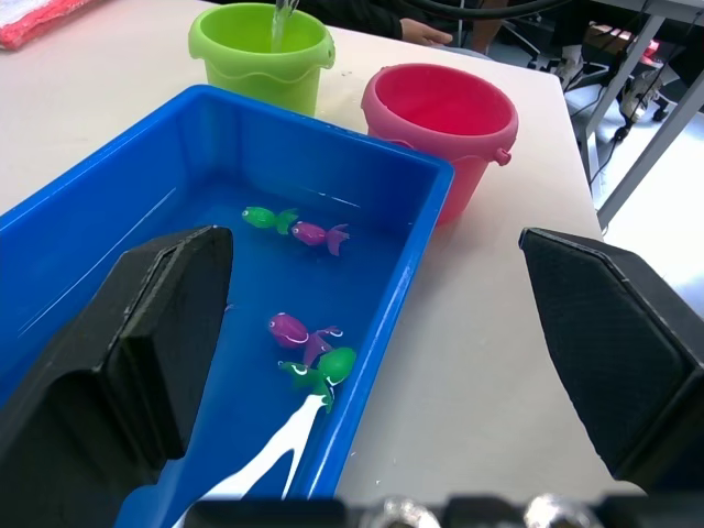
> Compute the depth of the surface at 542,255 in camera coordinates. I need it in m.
0.091 metres.
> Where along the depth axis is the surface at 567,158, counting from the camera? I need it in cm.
48.4 centimetres.
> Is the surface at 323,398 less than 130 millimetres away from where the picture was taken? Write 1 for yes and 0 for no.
0
